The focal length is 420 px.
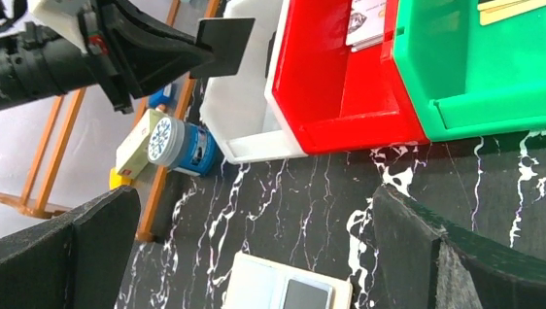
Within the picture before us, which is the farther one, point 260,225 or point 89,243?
point 260,225

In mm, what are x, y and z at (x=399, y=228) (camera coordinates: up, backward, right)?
(-21, -118, 36)

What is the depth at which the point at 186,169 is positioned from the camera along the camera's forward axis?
0.548 metres

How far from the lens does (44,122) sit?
72.5 cm

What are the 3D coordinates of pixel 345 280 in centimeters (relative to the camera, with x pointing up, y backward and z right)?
(-10.1, -34.1, 5.8)

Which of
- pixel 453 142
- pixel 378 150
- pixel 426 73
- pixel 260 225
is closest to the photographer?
pixel 426 73

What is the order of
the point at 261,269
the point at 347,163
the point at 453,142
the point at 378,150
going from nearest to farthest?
the point at 453,142
the point at 378,150
the point at 347,163
the point at 261,269

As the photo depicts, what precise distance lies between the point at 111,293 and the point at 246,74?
1.262 feet

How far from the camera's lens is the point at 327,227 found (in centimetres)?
37.2

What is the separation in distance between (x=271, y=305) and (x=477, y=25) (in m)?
0.290

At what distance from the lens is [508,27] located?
11.49 inches

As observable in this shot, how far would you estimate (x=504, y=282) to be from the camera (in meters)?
0.067

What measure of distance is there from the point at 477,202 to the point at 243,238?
256mm

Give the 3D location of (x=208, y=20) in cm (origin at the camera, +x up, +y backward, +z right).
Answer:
(12.1, -38.0, -5.9)

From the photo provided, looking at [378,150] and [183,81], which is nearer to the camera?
[378,150]

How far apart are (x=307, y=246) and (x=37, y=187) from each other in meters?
0.500

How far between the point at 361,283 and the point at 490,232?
0.106 metres

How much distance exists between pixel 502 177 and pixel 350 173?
0.424 feet

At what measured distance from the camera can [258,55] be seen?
500mm

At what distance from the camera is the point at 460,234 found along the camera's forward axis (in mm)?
98

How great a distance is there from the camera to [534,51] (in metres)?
0.273

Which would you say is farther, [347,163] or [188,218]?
[188,218]

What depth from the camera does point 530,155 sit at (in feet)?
0.855
